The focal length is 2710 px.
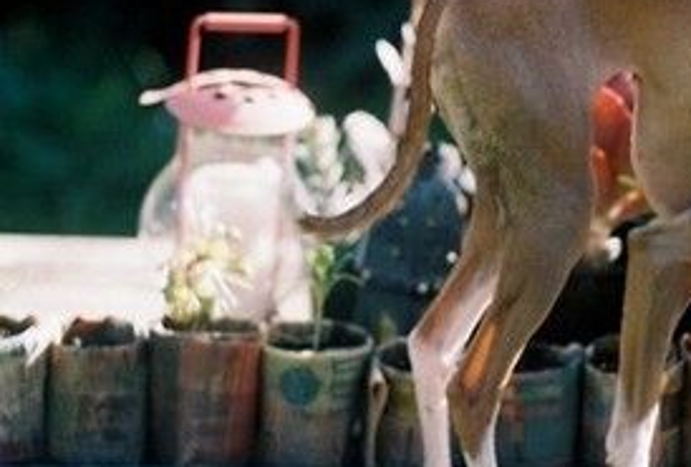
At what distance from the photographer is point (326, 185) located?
153 inches

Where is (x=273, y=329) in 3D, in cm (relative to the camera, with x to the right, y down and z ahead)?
(-9, 13, 358)

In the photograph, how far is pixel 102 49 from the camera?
7.29 m

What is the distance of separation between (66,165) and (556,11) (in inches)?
149

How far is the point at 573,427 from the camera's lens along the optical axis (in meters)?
3.54

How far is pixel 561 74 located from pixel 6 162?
385 centimetres

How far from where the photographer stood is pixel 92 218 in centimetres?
648

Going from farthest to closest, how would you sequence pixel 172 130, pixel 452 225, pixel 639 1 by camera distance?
pixel 172 130 → pixel 452 225 → pixel 639 1

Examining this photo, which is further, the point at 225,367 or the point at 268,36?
the point at 268,36

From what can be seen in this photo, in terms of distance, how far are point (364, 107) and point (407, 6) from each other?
306 mm

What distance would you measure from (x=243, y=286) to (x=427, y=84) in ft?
1.82

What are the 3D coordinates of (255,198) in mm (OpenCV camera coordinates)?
(-124, -49, 3747)

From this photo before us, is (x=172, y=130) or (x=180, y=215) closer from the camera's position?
(x=180, y=215)

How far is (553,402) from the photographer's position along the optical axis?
350 centimetres

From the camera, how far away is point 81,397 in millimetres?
3451

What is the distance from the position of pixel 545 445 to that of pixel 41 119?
12.0ft

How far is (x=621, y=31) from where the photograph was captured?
3.10 metres

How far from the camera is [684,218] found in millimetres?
3122

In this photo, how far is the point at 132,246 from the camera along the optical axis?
4.19 m

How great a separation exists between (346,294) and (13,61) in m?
3.61

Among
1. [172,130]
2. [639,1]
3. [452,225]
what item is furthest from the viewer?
[172,130]

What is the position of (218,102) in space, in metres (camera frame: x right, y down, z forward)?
(-0.17, -0.17, 3.61)

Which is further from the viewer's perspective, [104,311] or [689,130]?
[104,311]
